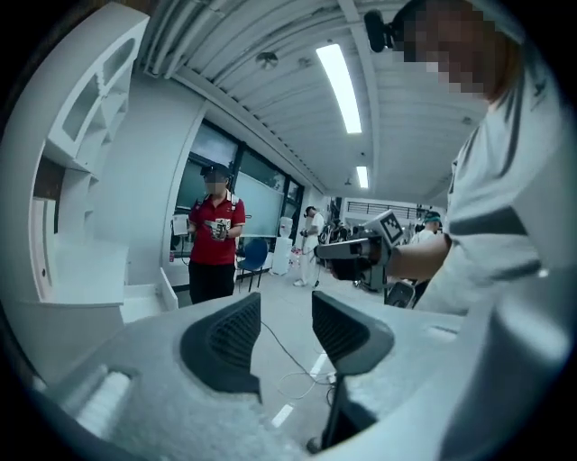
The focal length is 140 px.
In three-dimensional space, how far apart are the spot at pixel (322, 127) and the spot at pixel (319, 143) in m?
Answer: Straight line: 0.48 metres.
Would you say the spot at pixel (355, 249) or the spot at pixel (293, 205) is farther from the camera?
Answer: I'd go with the spot at pixel (293, 205).
For the spot at pixel (225, 149) and the spot at pixel (261, 350), how much farther from the camera is the first in m?
Answer: The spot at pixel (225, 149) is farther by 1.15 metres.
Calculate the distance from the spot at pixel (301, 125) to the spot at pixel (225, 149). Answer in m.
Answer: Roughly 1.39 metres.
